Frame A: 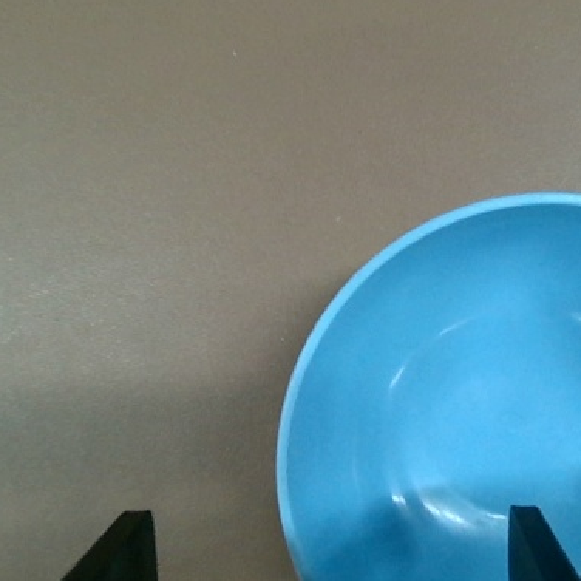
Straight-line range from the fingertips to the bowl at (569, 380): 85 millimetres.
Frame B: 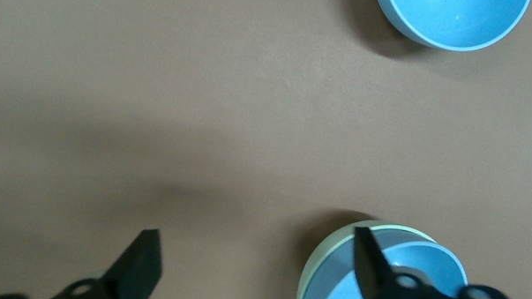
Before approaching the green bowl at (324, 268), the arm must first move 42 millimetres to the right and 59 millimetres down.
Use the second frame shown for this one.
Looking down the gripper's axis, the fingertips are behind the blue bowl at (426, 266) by 97 millimetres.
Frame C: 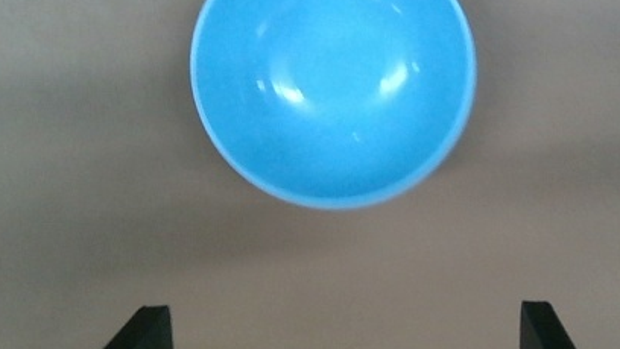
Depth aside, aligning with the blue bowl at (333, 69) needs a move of 19 millimetres to the left and 61 millimetres up.
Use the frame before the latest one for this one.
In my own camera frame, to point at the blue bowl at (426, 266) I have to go down.
